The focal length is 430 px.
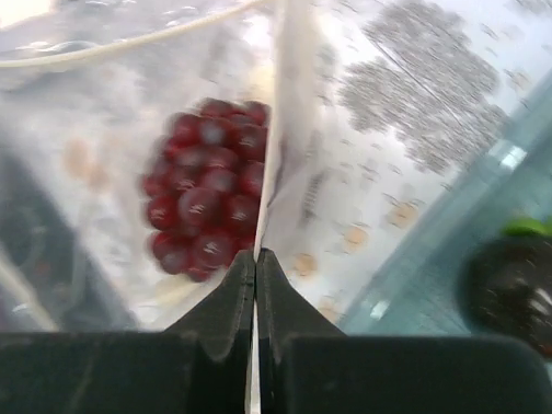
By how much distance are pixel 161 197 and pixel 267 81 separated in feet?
0.415

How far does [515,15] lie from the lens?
250 mm

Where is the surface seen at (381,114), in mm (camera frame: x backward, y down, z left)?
(-285, -61, -69)

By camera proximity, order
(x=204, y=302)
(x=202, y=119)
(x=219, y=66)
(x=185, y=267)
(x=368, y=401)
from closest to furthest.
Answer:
(x=368, y=401)
(x=204, y=302)
(x=185, y=267)
(x=202, y=119)
(x=219, y=66)

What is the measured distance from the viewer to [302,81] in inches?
12.08

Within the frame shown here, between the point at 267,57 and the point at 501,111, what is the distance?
0.162 metres

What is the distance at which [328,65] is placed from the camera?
302mm

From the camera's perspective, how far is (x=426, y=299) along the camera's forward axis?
270mm

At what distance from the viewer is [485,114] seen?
0.257 m

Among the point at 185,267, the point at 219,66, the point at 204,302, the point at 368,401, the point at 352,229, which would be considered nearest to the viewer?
the point at 368,401

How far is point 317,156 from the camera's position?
30.5 centimetres

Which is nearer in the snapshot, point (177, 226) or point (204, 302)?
point (204, 302)

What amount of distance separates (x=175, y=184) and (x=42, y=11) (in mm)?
332

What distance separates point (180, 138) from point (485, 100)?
0.184 meters

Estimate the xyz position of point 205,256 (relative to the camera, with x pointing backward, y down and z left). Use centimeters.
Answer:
(-23.4, 2.7, 3.9)

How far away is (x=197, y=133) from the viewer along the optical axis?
25.9cm

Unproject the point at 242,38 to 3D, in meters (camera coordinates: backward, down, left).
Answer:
(-0.326, -0.128, 0.026)

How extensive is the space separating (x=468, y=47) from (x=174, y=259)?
0.704 ft

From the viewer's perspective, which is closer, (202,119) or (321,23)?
(202,119)

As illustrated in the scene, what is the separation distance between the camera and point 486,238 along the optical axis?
256 mm

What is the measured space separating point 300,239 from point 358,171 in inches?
2.48

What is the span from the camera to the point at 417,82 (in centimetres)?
27.4

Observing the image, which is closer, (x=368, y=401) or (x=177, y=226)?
(x=368, y=401)
